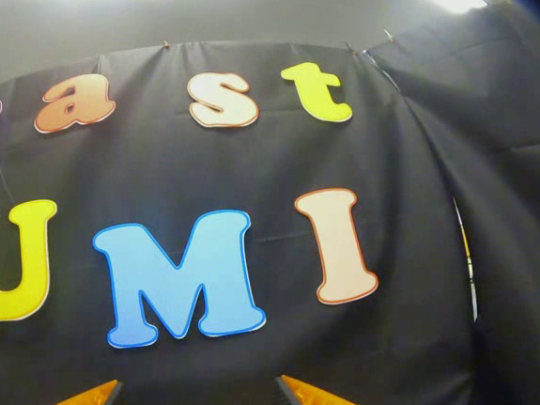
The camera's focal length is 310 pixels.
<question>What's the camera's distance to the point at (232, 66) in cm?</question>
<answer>The point at (232, 66) sits about 83 cm away.</answer>
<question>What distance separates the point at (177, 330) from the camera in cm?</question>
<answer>Somewhere near 55 cm.</answer>
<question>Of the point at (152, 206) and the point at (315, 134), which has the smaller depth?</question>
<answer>Going with the point at (152, 206).</answer>
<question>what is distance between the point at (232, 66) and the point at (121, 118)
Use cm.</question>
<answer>Estimated: 38 cm.</answer>
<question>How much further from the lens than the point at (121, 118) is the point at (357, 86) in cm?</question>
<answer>By about 23 cm.</answer>
